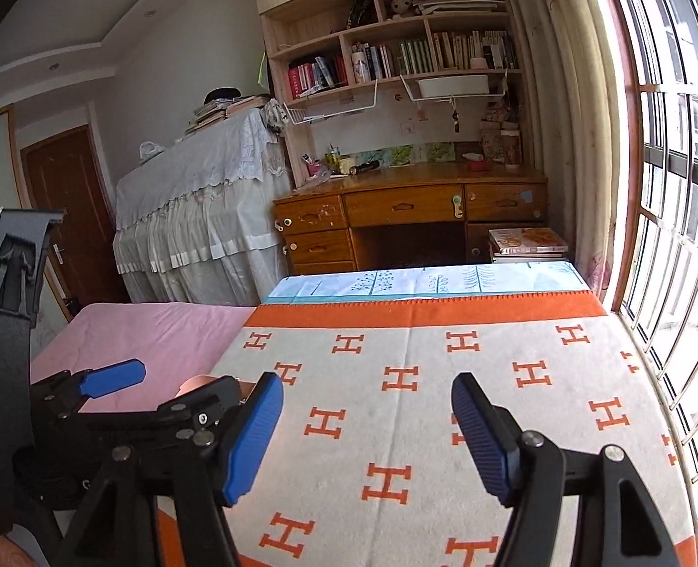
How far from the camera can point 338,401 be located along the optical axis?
1.215ft

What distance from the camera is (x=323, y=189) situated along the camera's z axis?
1330 millimetres

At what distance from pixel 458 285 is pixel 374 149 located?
1.30m

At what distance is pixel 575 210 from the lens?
0.80 meters

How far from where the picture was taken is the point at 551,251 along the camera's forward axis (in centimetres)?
79.9

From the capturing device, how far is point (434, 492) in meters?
0.23

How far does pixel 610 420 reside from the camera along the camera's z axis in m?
0.22

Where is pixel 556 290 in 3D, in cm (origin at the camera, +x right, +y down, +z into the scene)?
(37.2, 0.8, 45.8)

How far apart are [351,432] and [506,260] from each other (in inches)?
30.32

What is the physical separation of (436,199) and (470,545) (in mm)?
1131

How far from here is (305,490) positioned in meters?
0.27

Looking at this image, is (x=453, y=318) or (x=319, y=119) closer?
(x=453, y=318)

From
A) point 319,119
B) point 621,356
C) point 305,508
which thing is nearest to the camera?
point 305,508

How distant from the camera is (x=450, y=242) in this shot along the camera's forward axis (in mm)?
1419

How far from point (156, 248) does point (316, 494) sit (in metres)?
1.83

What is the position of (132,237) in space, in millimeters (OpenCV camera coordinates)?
(-1512, -336, 1726)

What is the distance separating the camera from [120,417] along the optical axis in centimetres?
9.4

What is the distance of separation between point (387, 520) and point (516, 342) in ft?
0.97

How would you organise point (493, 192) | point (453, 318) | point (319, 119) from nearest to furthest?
point (453, 318), point (493, 192), point (319, 119)

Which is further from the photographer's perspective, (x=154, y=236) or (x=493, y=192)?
(x=154, y=236)

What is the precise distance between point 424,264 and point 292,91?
1.19m

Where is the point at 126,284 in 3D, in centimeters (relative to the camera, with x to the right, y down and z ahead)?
(-178.4, -1.6, 196.8)
